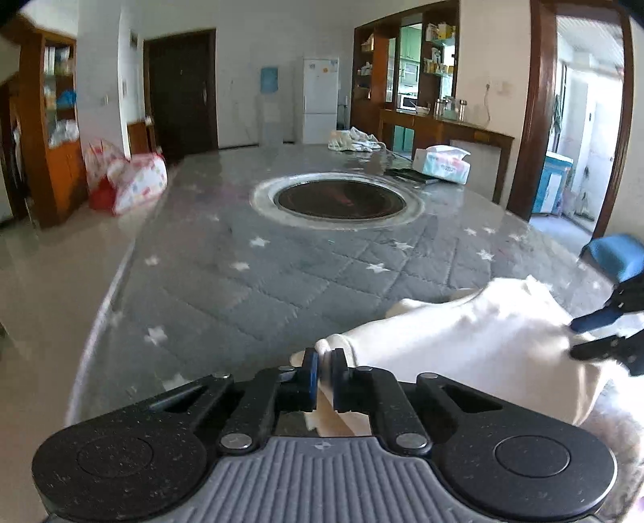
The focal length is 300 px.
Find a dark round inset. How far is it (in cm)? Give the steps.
Location: (320, 198)
Opposite edges: (275, 197), (405, 202)
Span in pixels = √((405 - 275)² + (202 - 197)²) = 130 px
Real span ≈ 23.3 cm
Depth = focal length · real span / span in pixels = 300 · 23.3 / 130 = 53.8 cm
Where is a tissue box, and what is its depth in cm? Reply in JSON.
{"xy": [441, 162], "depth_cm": 61.4}
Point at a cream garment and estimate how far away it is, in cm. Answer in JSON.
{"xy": [504, 340], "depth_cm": 20.1}
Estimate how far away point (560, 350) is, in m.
0.190
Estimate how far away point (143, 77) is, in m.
2.845
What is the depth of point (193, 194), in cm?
52.8
